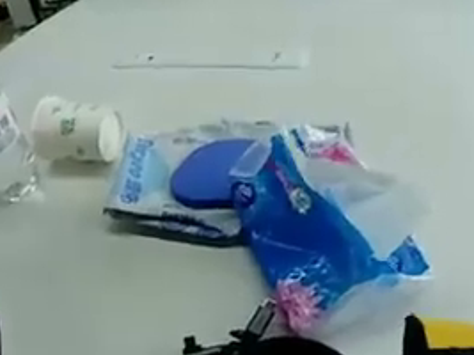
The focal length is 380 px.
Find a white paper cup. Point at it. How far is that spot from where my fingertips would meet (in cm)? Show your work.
Where the fingertips would meet: pixel (223, 308), depth ≈ 12.8 cm
White paper cup: pixel (68, 130), depth ≈ 37.2 cm
Forward = object depth - fingertip depth = 37.2 - 12.8 = 24.4 cm
Right of the fingertips ≈ -13.9 cm
Down from the fingertips ≈ -8.1 cm
Straight-line distance = sqrt(forward^2 + right^2 + down^2) = sqrt(24.4^2 + (-13.9)^2 + (-8.1)^2) = 29.2 cm
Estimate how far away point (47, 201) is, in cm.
37.5
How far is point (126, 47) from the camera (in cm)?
67.7
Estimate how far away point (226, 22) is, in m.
0.690
